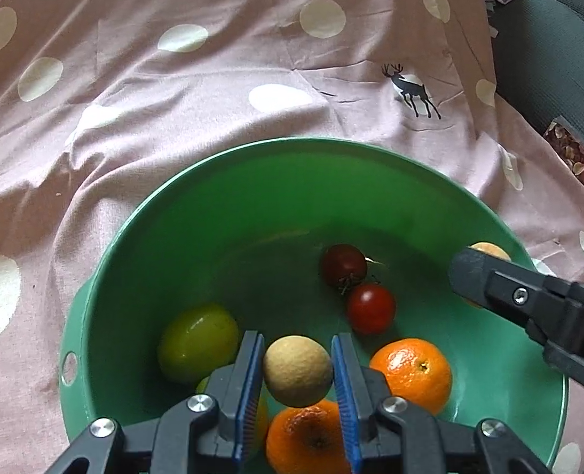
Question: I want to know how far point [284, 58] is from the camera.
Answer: 389 mm

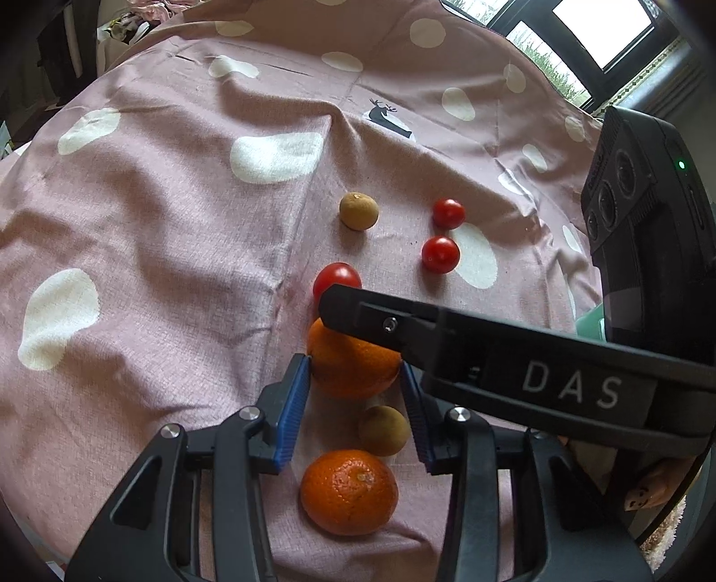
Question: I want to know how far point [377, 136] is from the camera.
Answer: 203 mm

